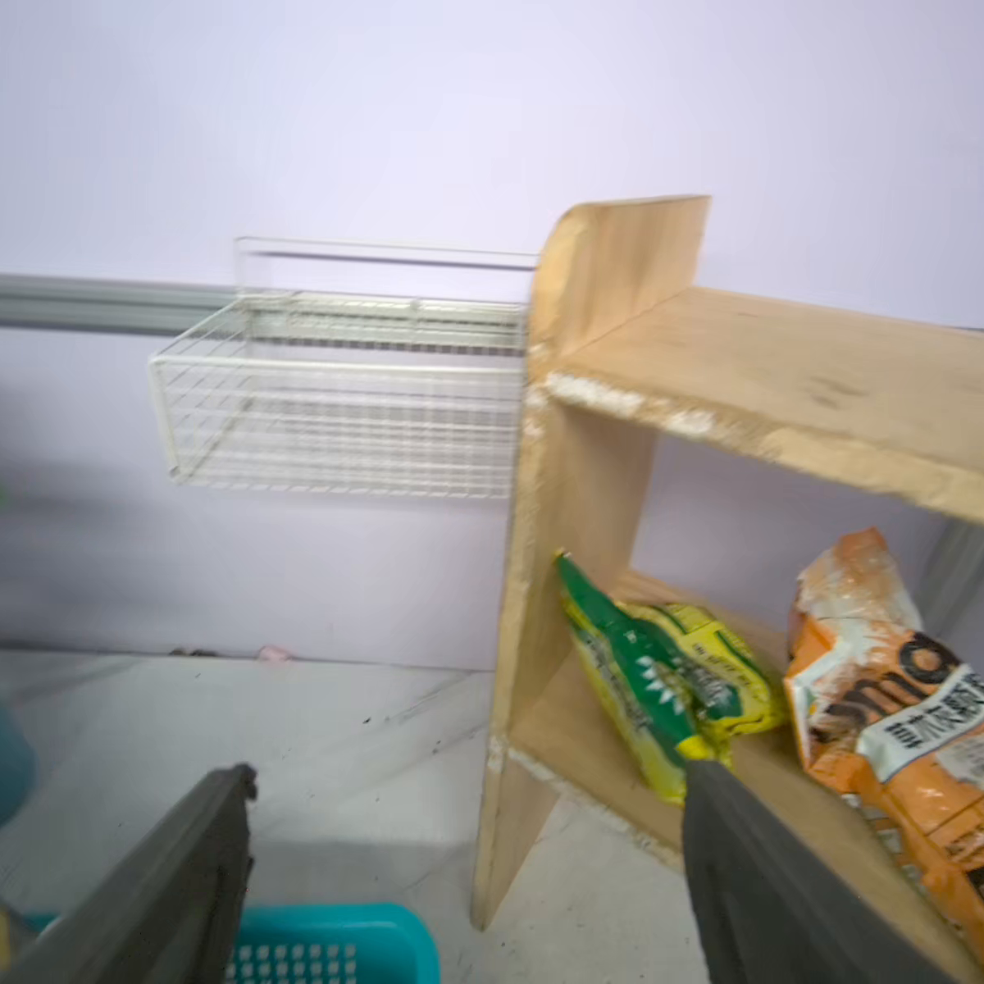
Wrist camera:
- Looking at this frame, should the TCP go left to align with the orange bag at (941, 767)? Write 1 for yes and 0 for no.
- 0
- Euclidean distance, fingertips → the yellow-green fertilizer bag at (671, 690)? Tell me briefly.
- I estimate 17.0 cm.
- How much farther forward along the gripper's pointing direction is the orange bag at (941, 767) than the fingertips? Tell me briefly.
- Estimated 11.5 cm.
